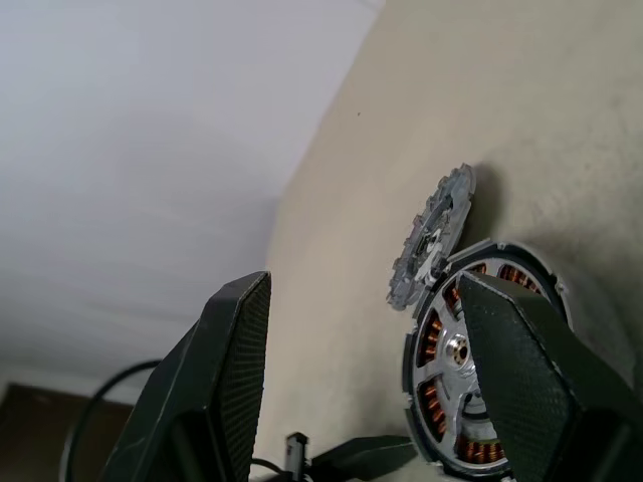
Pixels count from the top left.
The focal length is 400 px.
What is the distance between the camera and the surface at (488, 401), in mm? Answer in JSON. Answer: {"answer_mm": 88}
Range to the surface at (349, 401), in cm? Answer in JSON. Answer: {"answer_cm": 29.2}
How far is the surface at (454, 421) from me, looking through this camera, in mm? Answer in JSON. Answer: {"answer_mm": 152}
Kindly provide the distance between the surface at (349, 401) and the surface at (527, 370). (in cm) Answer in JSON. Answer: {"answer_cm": 24.1}
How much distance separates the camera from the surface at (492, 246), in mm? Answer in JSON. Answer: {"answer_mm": 162}
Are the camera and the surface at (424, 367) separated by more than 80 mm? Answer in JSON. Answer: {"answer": true}
